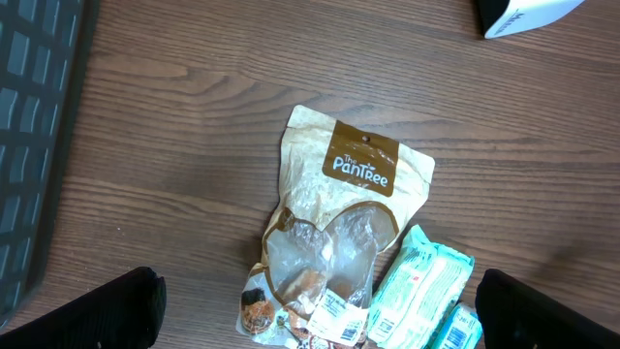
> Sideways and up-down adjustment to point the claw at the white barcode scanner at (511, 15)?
18.5 cm right; 7.8 cm up
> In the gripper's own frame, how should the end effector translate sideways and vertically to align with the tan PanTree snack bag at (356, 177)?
4.0 cm right; 5.6 cm down
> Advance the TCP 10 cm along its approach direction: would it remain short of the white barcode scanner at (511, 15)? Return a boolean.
True
